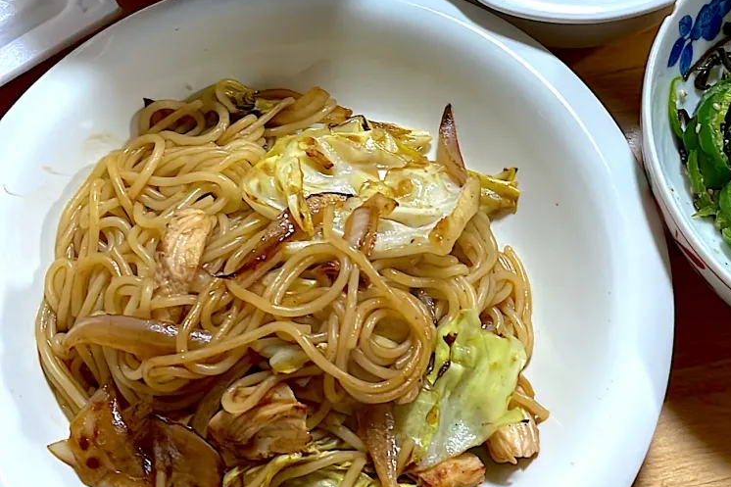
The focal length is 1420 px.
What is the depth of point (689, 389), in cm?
45.8
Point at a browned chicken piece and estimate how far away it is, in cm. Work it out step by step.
Pixel: (263, 427)
Opposite edges: (213, 440), (306, 415)
Size in pixels = √((306 - 213)² + (440 - 415)²) = 96 px
Physical size ≈ 2.8 cm
Depth = focal length × physical size / size in pixels = 1420 × 2.8 / 96 = 41.4 cm
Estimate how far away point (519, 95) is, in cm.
46.7
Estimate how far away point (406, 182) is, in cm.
45.3
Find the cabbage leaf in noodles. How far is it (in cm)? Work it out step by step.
Pixel: (462, 392)
Opposite edges: (417, 464), (496, 335)
Size in pixels = √((496 - 417)² + (464 - 335)²) = 151 px
Physical size ≈ 4.6 cm
Depth = focal length × physical size / size in pixels = 1420 × 4.6 / 151 = 43.3 cm
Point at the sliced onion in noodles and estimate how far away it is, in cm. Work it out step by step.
Pixel: (130, 334)
Opposite edges: (70, 330), (211, 340)
Size in pixels = √((211 - 70)² + (340 - 330)²) = 141 px
Physical size ≈ 4.2 cm
Depth = focal length × physical size / size in pixels = 1420 × 4.2 / 141 = 42.3 cm
